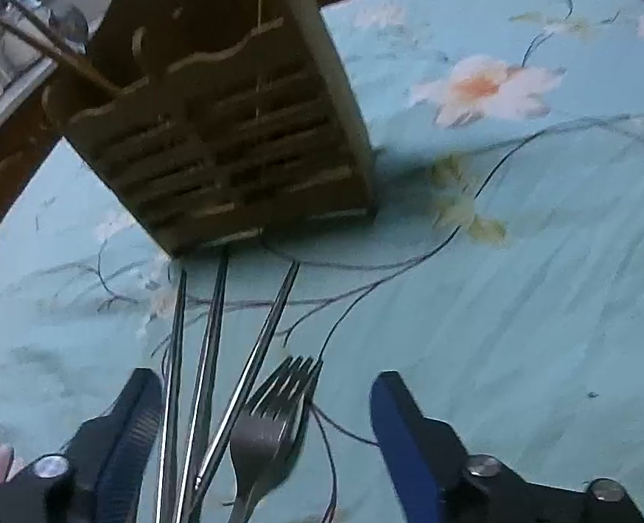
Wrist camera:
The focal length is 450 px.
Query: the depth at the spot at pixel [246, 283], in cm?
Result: 25.2
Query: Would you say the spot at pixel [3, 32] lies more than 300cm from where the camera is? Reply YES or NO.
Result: NO
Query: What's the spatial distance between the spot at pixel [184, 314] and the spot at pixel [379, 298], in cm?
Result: 11.6
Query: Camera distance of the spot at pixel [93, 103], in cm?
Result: 22.9
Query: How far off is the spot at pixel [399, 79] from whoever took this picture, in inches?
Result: 13.1
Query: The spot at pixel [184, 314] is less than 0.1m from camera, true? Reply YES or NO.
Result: NO
